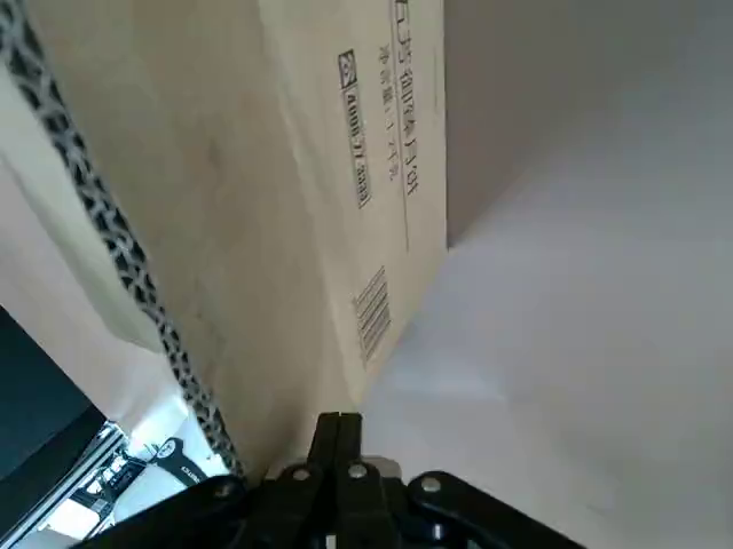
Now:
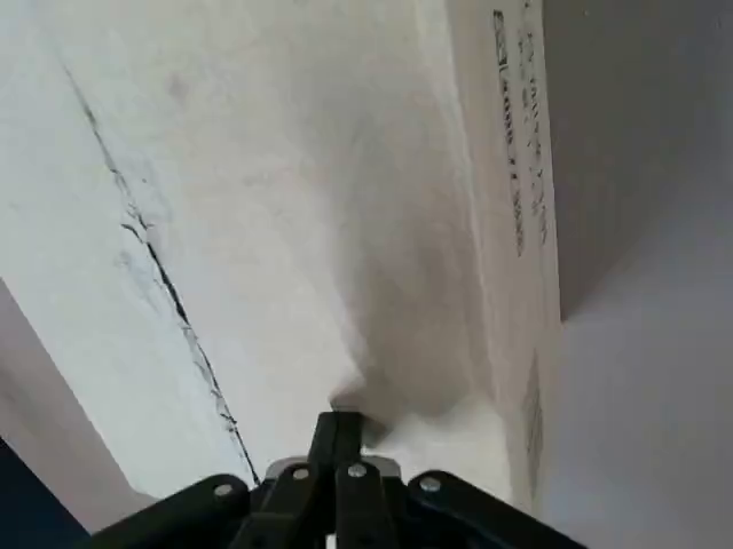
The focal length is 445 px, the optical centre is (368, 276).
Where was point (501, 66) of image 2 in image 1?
[346, 88]
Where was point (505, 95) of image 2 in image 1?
[351, 105]
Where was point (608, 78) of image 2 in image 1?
[479, 70]
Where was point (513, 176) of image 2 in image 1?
[358, 156]
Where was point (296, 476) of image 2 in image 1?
on the gripper
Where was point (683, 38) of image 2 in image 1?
[529, 52]
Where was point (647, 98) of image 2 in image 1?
[504, 92]
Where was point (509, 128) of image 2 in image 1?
[354, 126]
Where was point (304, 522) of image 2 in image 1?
on the gripper
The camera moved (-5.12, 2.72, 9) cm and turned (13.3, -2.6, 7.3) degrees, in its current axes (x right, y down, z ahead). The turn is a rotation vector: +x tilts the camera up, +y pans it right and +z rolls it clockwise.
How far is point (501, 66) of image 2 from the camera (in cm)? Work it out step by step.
Match in image 1: (346, 88)
Lens distortion: small
Without the rotation = (346, 88) rotated by (-13.3, 2.6, -7.3) degrees = (351, 203)
Disparity in x = 351 - 501 = -150 px
Pixels from centre = 351 - 368 = -17 px
Depth = (focal length × move right - pixels from centre × move ahead) / disparity = (445 × (-5.12) - (-17) × 9) / (-150) = (-2278.4 - (-153)) / (-150) = -2125.4 / (-150) = 14.2 cm
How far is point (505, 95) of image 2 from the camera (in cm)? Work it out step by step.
Match in image 1: (351, 105)
Lens distortion: small
Without the rotation = (351, 105) rotated by (-13.3, 2.6, -7.3) degrees = (358, 218)
Disparity in x = 358 - 505 = -147 px
Pixels from centre = 358 - 368 = -10 px
Depth = (focal length × move right - pixels from centre × move ahead) / disparity = (445 × (-5.12) - (-10) × 9) / (-147) = (-2278.4 - (-90)) / (-147) = -2188.4 / (-147) = 14.9 cm
